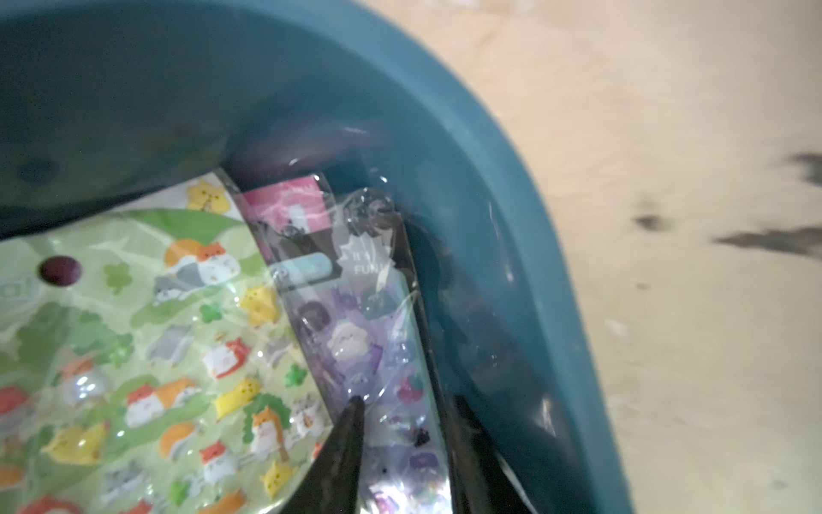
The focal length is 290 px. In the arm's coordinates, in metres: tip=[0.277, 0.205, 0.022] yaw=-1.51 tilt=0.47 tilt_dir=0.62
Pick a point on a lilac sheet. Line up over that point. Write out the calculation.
Lilac sheet: at (369, 347)
Where the gripper would land: (407, 419)
Offset right in the image ≈ -0.013 m
Offset up in the image ≈ 0.022 m
Image right, in the arm's axes = (cos(yaw), sin(yaw)) = (cos(-1.51), sin(-1.51)) = (0.061, -0.998)
Image up, in the arm's axes = (-sin(yaw), cos(yaw)) = (0.998, 0.061)
Move = offset right × image right + offset up × image up = -0.013 × (0.061, -0.998) + 0.022 × (0.998, 0.061) = (0.021, 0.014) m
Goal = tip + move = (0.277, 0.205) + (0.021, 0.014) = (0.298, 0.219) m
Distance to move = √(0.021² + 0.014²) = 0.025 m
Lined up before moving (within 0.02 m)? 0.025 ≥ 0.02, so no
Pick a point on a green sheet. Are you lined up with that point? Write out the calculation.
Green sheet: at (133, 356)
Where the gripper would land: (407, 419)
Offset right in the image ≈ -0.079 m
Offset up in the image ≈ 0.022 m
Image right, in the arm's axes = (cos(yaw), sin(yaw)) = (cos(-1.51), sin(-1.51)) = (0.061, -0.998)
Image up, in the arm's axes = (-sin(yaw), cos(yaw)) = (0.998, 0.061)
Move = offset right × image right + offset up × image up = -0.079 × (0.061, -0.998) + 0.022 × (0.998, 0.061) = (0.017, 0.080) m
Goal = tip + move = (0.277, 0.205) + (0.017, 0.080) = (0.294, 0.285) m
Distance to move = √(0.017² + 0.080²) = 0.082 m
Lined up (within 0.02 m)? 0.082 ≥ 0.02, so no
